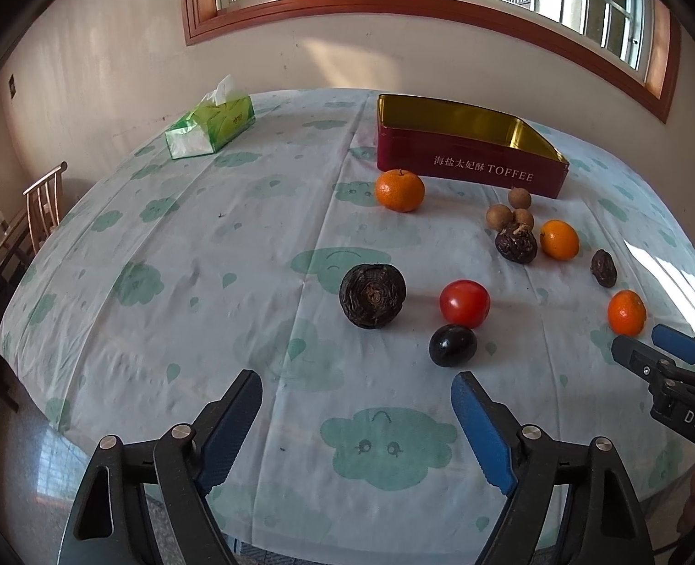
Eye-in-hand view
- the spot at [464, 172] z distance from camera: 26.1 cm
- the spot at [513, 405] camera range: 13.0 cm
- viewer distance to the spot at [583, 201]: 27.1 cm
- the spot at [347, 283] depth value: 15.8 cm
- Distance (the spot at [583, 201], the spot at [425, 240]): 27.5 cm
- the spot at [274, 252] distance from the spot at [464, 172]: 20.6 cm
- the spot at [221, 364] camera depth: 15.2 cm
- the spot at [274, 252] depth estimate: 21.0 cm
